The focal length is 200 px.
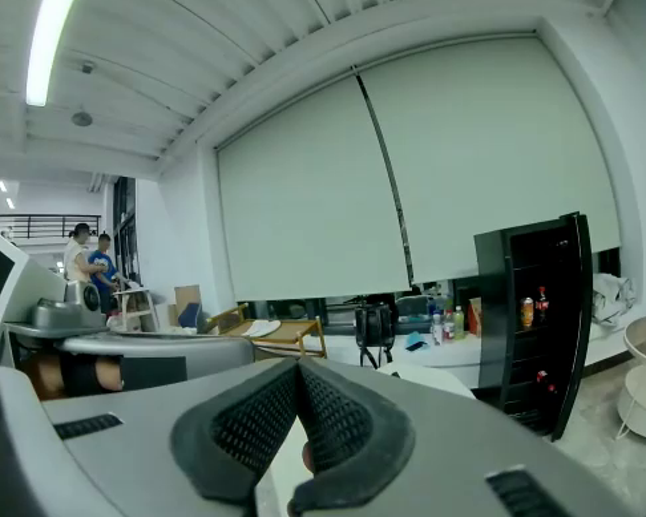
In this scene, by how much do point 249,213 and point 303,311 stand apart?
128.2 cm

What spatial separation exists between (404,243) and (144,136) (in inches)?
117.65

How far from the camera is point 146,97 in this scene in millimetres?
1176

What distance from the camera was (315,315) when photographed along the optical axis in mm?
1639

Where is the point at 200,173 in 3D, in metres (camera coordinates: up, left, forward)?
(0.918, 1.294, 1.811)

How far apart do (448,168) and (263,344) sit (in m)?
1.794

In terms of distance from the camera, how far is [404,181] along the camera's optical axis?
125.2 cm

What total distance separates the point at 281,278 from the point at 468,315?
143.0 centimetres

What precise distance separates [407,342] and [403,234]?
0.704 metres

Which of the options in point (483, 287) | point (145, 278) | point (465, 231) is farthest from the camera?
point (145, 278)

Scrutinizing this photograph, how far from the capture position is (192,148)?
1.871m

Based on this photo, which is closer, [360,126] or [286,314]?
[360,126]

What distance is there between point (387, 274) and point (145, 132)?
2.946 meters

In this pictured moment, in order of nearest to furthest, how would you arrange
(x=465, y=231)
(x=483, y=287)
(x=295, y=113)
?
1. (x=483, y=287)
2. (x=465, y=231)
3. (x=295, y=113)

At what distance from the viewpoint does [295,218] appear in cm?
159.5

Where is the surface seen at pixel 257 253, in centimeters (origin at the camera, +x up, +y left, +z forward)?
(4.9, 60.5, 178.3)

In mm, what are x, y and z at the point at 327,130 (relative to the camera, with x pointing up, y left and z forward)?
(1004, -54, 1431)

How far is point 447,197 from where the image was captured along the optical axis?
1.154 metres

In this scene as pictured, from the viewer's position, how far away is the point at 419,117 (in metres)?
1.162

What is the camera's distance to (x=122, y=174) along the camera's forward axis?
180.4 centimetres

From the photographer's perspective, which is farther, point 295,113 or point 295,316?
point 295,316

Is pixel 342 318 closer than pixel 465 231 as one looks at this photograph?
No

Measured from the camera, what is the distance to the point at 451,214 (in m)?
1.153
